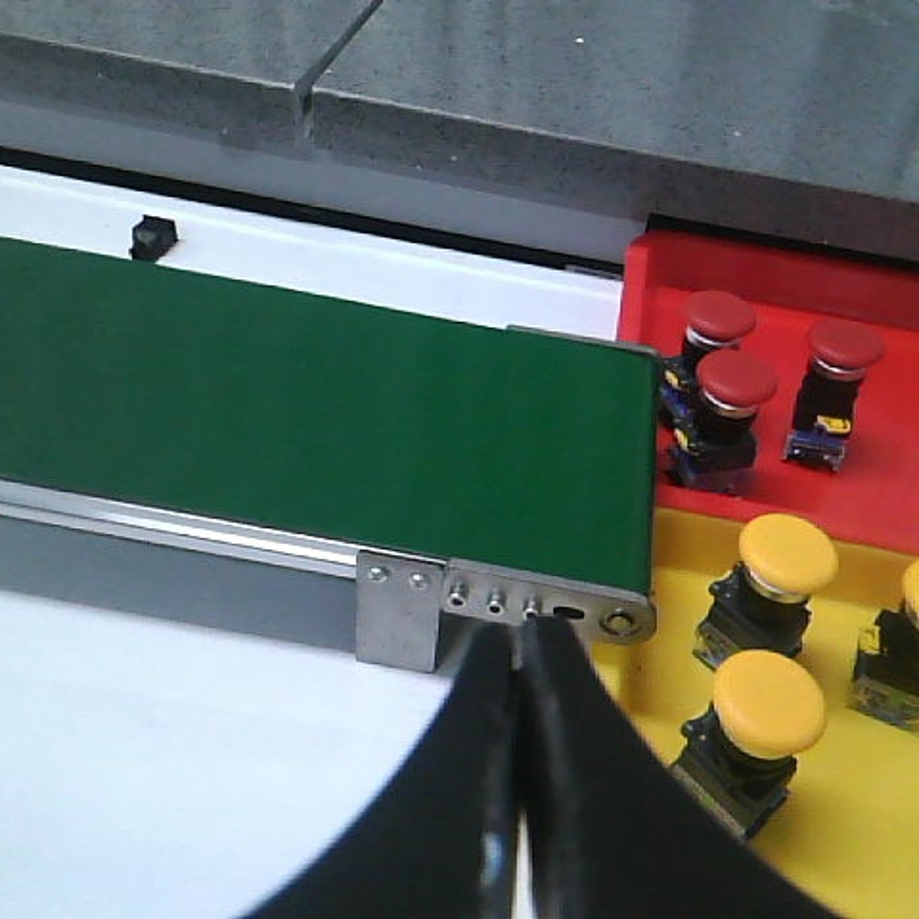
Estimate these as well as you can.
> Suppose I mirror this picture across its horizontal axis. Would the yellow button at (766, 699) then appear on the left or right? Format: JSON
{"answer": "right"}
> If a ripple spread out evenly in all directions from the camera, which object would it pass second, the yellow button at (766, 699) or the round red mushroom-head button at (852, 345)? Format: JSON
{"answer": "the round red mushroom-head button"}
